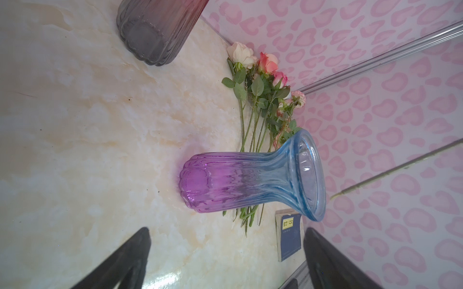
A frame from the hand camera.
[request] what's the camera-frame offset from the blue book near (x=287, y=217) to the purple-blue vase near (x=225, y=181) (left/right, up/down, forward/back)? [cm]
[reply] left 21.6 cm, up 18.9 cm and back 33.1 cm
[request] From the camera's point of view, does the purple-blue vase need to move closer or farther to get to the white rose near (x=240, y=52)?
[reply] farther
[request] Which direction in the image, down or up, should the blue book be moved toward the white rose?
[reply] up
